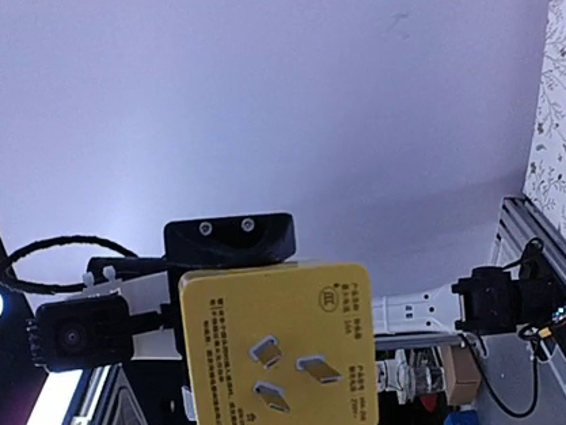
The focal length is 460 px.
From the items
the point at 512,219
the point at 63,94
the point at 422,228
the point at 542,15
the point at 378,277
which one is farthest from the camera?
the point at 378,277

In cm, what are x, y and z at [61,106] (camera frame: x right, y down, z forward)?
(-34.9, -17.0, 66.5)

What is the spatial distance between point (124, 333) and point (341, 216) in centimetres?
56.3

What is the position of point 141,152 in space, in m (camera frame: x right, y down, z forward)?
(-0.221, -0.095, 0.704)

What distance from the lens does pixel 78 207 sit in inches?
29.58

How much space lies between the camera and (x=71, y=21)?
0.601 metres

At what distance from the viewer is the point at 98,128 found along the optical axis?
0.685 meters

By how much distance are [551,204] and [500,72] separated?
21.1 centimetres

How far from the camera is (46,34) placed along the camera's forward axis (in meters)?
0.609

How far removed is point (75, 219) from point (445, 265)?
666 mm

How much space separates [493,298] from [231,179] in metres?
0.425

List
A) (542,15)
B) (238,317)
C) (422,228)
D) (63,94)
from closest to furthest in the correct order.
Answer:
1. (238,317)
2. (542,15)
3. (63,94)
4. (422,228)

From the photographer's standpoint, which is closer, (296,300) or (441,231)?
(296,300)

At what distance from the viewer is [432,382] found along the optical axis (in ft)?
3.542

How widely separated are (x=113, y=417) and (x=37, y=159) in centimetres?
47.3

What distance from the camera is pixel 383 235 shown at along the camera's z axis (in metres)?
0.769

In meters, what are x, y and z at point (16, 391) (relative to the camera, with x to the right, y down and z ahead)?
(-1.693, 1.081, 2.436)

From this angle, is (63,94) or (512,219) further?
(512,219)

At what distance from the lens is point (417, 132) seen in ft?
2.228

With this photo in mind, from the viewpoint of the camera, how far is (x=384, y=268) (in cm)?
80.3

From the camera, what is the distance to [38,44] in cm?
61.5

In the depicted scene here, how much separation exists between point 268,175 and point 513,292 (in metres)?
0.400

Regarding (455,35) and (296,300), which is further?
(455,35)
